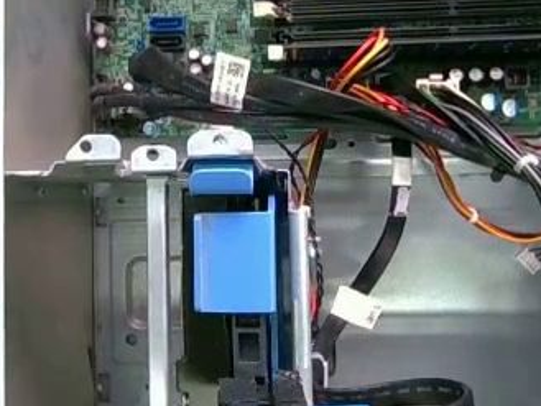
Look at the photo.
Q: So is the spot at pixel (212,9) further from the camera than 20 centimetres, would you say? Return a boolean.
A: True
